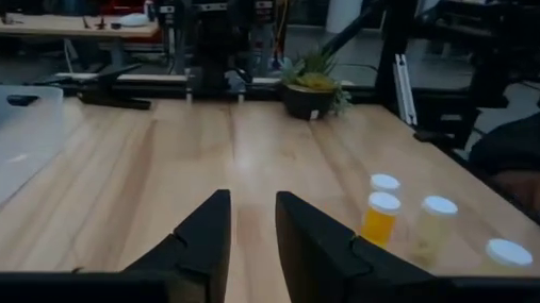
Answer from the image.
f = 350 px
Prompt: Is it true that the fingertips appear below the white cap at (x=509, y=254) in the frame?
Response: no

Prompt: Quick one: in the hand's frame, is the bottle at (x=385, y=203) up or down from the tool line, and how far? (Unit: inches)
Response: down by 3.7

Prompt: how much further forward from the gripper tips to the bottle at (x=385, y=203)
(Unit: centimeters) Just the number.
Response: 17.5

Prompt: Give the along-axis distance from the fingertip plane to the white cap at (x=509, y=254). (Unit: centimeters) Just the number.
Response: 11.5

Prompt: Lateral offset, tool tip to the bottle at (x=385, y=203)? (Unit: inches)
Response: right by 5.1

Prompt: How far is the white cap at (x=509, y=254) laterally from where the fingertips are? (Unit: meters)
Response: right by 0.199

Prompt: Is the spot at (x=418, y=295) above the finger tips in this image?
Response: no

